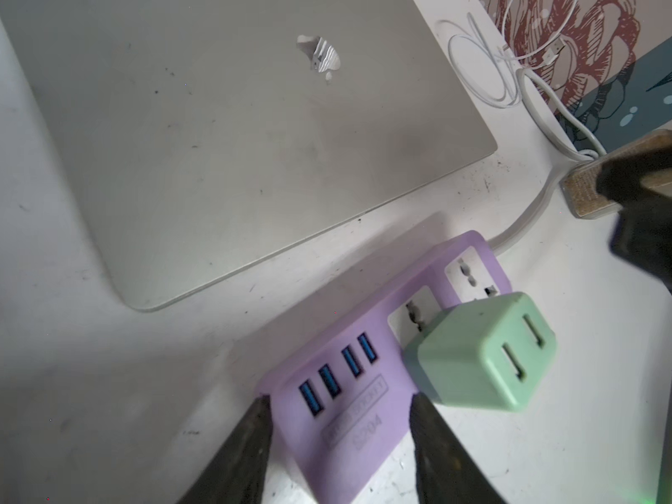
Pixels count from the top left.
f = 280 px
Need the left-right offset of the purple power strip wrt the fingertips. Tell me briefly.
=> Probably 0.7 centimeters to the right.
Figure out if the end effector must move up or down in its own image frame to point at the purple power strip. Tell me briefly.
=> Head down to aim at the purple power strip.
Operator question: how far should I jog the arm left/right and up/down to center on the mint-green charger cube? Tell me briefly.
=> It needs 4.8 centimeters to the right and 1.3 centimeters up.
